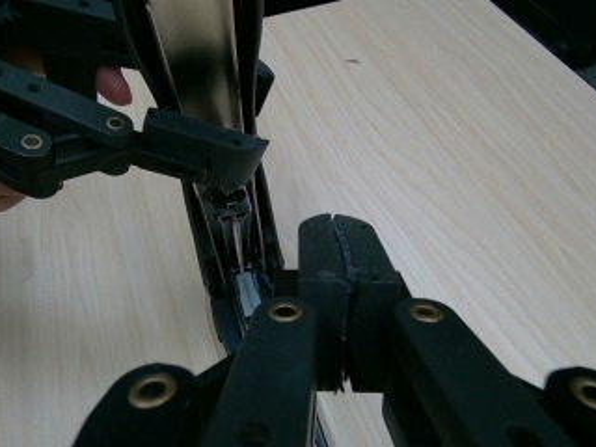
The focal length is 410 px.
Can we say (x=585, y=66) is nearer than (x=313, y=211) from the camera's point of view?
No

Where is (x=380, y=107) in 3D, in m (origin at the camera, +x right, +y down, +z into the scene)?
(0.081, -0.115, 0.399)

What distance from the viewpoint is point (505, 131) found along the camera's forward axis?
387 mm

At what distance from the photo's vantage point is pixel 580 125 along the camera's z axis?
394mm

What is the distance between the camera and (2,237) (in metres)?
0.315

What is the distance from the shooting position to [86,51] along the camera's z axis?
147 mm

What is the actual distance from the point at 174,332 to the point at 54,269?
0.354 ft

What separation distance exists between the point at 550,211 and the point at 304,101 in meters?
0.242

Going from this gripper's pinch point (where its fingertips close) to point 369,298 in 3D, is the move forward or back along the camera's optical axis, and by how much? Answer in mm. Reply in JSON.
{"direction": "back", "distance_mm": 33}

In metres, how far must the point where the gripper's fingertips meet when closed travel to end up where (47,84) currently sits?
0.094

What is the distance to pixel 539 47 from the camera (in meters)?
0.454

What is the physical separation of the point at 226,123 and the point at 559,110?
1.300 feet

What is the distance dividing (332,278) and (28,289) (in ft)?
0.973

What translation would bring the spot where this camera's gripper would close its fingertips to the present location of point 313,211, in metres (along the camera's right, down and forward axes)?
(0.004, -0.018, 0.222)

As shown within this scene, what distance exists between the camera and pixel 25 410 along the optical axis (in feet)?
0.827

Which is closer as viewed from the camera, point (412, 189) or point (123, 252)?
point (123, 252)

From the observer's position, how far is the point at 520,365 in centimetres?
27.4

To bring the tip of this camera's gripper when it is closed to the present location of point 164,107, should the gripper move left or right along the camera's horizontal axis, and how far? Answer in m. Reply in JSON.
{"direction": "left", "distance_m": 0.052}

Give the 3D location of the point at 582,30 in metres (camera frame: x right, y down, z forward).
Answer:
(0.931, -0.632, 1.321)

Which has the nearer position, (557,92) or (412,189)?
(412,189)

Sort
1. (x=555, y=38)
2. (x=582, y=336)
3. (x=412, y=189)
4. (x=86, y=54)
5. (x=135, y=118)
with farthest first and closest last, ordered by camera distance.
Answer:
(x=555, y=38), (x=135, y=118), (x=412, y=189), (x=582, y=336), (x=86, y=54)

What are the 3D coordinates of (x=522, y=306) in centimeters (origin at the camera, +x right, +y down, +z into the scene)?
(16.5, 6.1, 29.7)

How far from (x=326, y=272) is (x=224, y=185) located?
71mm

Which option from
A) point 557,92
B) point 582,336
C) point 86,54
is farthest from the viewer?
point 557,92

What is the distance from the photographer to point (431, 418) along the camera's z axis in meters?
0.058

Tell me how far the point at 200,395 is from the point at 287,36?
458mm

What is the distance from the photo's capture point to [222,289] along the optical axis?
26.2 cm
